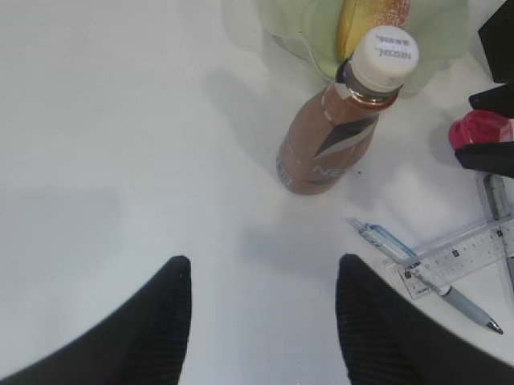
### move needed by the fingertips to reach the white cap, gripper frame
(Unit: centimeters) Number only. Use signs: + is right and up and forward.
[6.2, 5.9, 11.0]

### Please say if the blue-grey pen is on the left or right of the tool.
right

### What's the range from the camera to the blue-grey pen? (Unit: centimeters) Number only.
33.5

